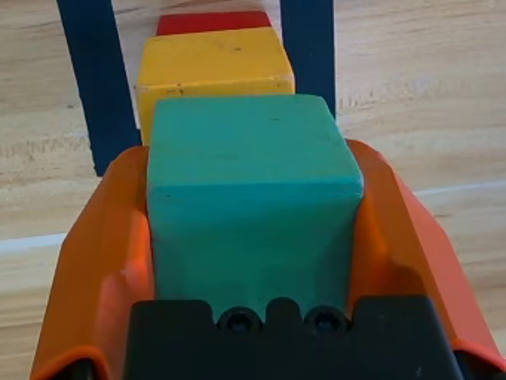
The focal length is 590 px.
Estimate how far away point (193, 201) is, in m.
0.110
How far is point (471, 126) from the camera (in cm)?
24.4
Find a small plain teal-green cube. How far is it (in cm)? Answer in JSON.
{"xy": [254, 175], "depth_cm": 11.0}
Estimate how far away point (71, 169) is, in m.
0.248
